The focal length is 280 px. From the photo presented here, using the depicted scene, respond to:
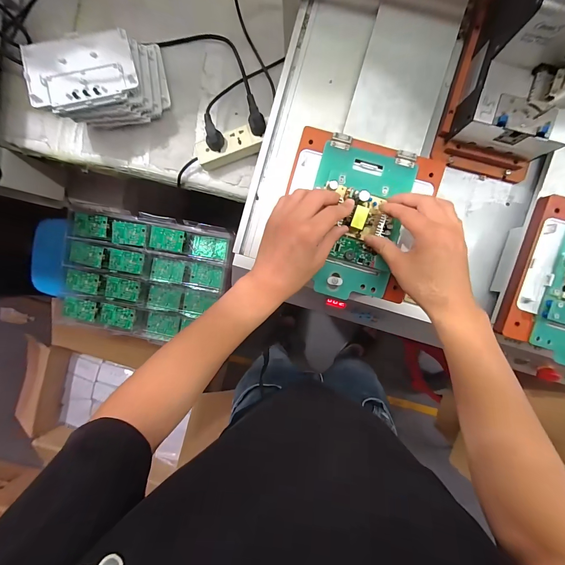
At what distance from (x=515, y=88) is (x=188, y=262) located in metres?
0.78

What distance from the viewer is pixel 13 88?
60.3cm

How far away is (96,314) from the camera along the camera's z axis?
84.9 centimetres

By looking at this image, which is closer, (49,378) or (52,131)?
(52,131)

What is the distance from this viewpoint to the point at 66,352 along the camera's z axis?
3.694ft

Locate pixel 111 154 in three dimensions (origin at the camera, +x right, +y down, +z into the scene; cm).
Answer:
(-37.2, -27.9, 61.2)

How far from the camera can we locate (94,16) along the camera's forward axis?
595mm

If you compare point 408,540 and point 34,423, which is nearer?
point 408,540

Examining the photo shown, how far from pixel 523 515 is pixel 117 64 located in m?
0.85

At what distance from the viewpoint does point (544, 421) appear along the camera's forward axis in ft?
1.81

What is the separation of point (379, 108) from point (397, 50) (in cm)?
8.2

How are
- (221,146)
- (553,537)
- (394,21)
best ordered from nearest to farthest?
(553,537) → (394,21) → (221,146)

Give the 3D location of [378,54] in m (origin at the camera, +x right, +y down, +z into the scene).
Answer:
(0.140, -0.333, 0.411)

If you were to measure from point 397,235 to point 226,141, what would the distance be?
0.40m

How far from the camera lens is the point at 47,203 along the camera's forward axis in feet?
2.76

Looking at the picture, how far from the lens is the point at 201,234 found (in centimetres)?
82.9

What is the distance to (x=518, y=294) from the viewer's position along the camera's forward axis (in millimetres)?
388

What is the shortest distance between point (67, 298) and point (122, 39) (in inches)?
27.20

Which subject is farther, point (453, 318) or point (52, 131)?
point (52, 131)

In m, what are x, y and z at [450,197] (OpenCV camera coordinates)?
(0.265, -0.134, 0.443)

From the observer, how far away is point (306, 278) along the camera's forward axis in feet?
1.09

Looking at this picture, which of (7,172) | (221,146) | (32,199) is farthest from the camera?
(32,199)

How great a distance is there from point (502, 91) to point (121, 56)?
617mm
